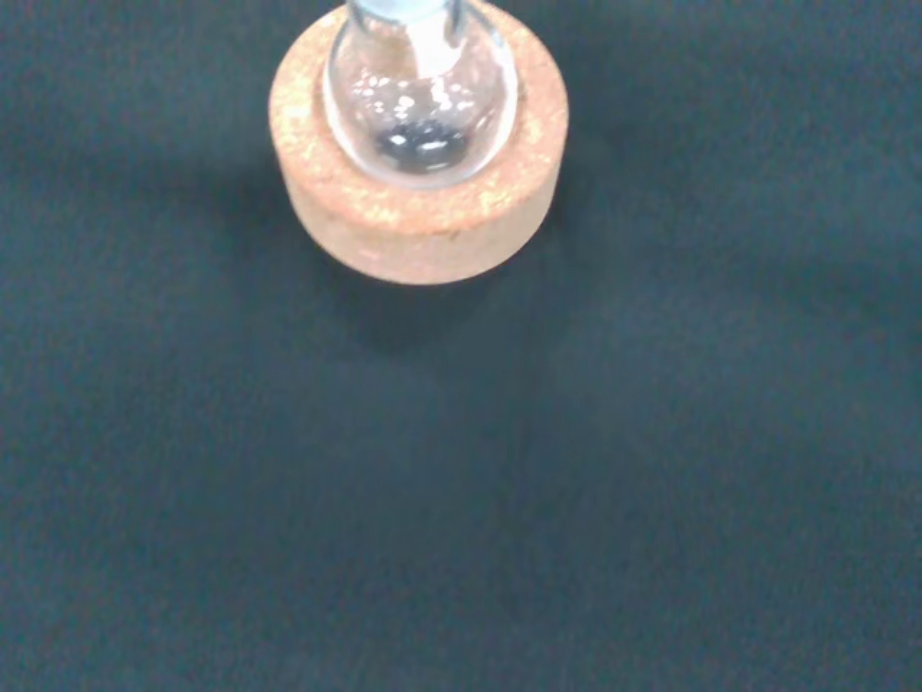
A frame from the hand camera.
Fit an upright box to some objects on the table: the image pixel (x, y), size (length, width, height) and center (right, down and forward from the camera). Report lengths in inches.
cork ring stand: [375, 228], [2.9, 2.6, 1.2], [-0.4, -2.0, 9.2] in

